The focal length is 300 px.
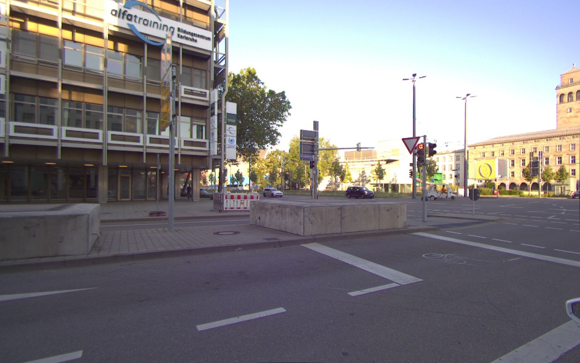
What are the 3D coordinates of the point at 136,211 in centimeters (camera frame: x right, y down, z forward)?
(-871, 149, 1668)

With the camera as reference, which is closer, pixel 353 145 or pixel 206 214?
pixel 206 214

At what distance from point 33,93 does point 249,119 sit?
785 inches

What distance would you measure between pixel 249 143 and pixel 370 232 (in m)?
41.2

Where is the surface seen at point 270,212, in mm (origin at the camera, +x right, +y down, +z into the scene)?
(-685, 856, 9226)

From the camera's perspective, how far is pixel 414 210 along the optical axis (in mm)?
17775

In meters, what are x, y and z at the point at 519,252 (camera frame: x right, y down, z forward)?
(4.94, 1.44, 6.48)

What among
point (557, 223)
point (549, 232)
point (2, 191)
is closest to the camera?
point (549, 232)

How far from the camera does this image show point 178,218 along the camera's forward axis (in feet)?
44.5

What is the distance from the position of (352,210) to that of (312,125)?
68.7 feet

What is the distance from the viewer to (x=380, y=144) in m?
78.9

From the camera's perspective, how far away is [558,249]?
7.01 meters

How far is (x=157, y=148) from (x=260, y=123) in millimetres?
13192

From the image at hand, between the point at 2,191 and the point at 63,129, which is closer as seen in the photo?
the point at 63,129

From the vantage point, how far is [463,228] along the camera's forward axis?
9819 mm

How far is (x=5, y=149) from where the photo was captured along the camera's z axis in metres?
17.9

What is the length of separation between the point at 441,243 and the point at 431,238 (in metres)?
0.59

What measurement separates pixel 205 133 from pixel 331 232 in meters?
20.5

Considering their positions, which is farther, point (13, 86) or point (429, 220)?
point (13, 86)

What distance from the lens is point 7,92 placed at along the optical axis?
59.2ft

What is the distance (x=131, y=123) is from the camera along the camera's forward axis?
91.7 ft

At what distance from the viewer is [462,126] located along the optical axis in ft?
145

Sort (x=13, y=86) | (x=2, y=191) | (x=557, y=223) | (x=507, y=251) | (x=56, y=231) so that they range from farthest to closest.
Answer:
(x=2, y=191) → (x=13, y=86) → (x=557, y=223) → (x=507, y=251) → (x=56, y=231)
